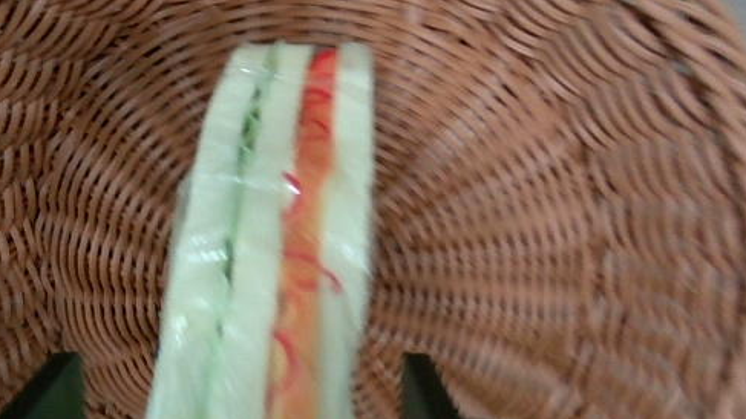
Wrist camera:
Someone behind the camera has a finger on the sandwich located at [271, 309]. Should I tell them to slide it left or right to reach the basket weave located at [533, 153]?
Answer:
right
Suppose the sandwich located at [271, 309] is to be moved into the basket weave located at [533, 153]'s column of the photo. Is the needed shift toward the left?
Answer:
no
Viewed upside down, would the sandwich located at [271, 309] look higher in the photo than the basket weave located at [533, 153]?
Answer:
yes
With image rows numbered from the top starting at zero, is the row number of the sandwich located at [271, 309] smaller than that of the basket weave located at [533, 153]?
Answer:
no
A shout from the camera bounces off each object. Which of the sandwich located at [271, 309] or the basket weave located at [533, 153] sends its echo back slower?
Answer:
the basket weave
